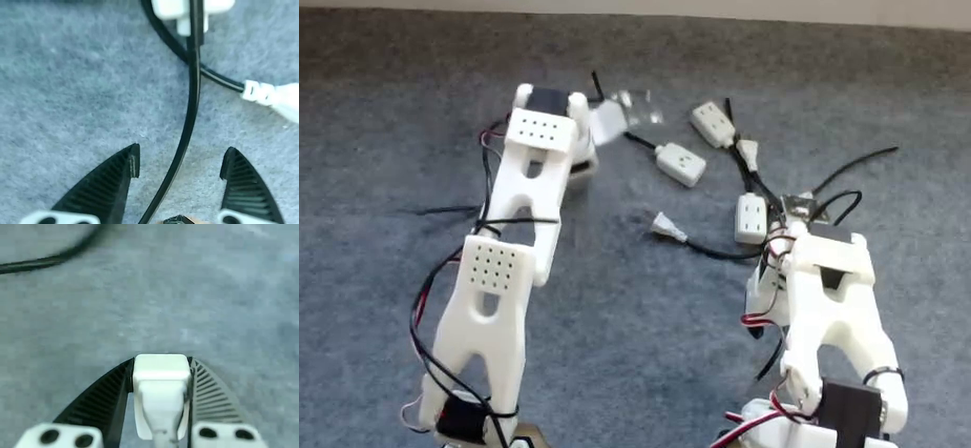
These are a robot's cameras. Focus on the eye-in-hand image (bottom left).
Prompt: How far off is pixel 238,314 from whoever took this picture?
Response: 11.1 centimeters

Prompt: Please tell me the depth of the white plug at 161,404 as seen from the camera.
Response: 9.5 centimeters

Prompt: Could you check which is nearer to the camera, pixel 132,390 or pixel 12,416?
Response: Pixel 132,390

